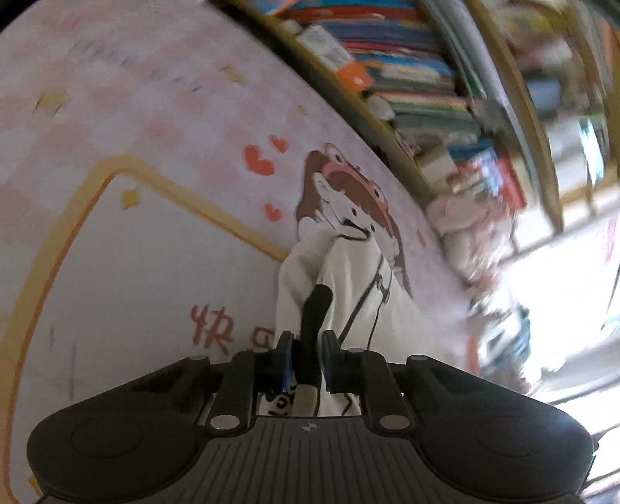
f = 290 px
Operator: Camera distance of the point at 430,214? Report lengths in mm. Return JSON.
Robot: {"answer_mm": 574}
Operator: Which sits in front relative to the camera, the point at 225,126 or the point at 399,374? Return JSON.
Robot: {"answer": "point at 399,374"}
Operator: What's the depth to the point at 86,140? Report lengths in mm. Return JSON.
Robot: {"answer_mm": 121}
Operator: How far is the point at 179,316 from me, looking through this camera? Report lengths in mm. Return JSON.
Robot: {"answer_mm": 139}
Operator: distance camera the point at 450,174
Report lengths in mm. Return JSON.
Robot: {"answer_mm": 561}
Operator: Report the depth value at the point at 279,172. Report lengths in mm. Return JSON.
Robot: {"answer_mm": 250}
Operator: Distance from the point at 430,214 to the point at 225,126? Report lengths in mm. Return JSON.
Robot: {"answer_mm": 484}
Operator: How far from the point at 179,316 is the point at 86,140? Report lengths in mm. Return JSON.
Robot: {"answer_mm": 121}
